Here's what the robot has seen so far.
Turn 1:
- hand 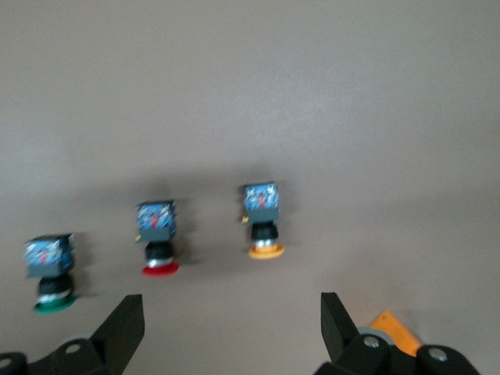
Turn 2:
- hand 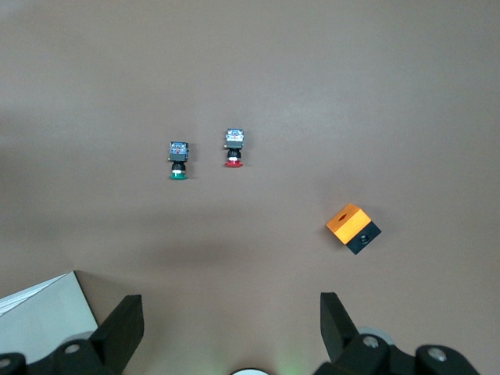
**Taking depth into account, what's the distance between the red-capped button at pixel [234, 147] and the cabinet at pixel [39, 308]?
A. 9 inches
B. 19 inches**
B. 19 inches

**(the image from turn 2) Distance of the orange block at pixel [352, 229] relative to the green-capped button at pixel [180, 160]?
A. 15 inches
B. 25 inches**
A. 15 inches

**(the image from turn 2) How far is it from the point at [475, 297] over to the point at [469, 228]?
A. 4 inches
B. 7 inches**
B. 7 inches

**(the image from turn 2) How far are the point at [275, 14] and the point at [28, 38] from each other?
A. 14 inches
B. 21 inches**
B. 21 inches

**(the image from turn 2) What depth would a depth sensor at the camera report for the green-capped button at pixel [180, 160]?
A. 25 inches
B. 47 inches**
A. 25 inches

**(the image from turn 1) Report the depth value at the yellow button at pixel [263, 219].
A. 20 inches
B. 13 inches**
B. 13 inches

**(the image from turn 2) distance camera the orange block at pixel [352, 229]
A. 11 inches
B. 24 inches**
B. 24 inches

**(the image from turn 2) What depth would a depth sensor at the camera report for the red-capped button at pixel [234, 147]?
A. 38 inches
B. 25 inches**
B. 25 inches

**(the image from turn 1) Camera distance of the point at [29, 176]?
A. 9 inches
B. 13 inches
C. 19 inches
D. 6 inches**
B. 13 inches

